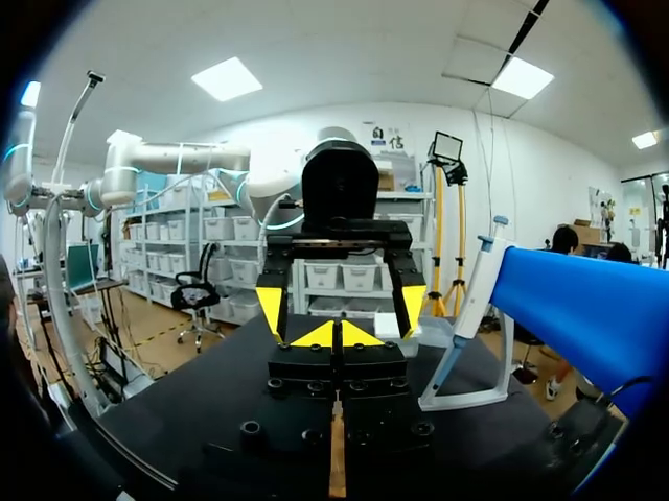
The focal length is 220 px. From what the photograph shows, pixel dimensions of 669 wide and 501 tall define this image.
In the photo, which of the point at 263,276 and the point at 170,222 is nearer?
the point at 263,276

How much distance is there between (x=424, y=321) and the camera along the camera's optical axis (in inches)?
21.66

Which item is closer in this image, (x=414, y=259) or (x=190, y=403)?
(x=190, y=403)

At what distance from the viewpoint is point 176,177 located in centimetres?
272.8

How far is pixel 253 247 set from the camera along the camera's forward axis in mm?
2353

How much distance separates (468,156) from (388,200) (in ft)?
3.82

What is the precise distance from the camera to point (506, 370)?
227mm

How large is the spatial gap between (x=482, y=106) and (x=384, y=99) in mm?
1275

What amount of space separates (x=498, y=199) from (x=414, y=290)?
268.9 cm

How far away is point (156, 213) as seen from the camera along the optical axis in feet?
8.19

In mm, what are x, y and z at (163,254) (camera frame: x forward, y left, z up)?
(2233, 2308, -137)

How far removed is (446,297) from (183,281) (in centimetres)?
283.3

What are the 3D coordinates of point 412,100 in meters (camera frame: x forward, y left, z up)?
(2.131, -0.880, 1.713)

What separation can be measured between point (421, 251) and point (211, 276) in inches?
87.38

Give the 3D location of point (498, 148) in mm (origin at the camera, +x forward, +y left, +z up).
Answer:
(2027, -1983, 1184)

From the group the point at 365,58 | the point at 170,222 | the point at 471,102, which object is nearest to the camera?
the point at 365,58

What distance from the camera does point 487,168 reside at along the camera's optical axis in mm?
2057

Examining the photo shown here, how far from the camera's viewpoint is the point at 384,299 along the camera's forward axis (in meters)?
2.10

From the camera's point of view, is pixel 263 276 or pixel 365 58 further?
pixel 365 58

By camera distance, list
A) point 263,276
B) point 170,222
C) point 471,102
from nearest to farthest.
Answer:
point 263,276
point 471,102
point 170,222

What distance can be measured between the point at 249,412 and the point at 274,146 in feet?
8.92

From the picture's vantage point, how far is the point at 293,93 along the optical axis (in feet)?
6.76

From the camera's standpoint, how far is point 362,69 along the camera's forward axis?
5.433 feet
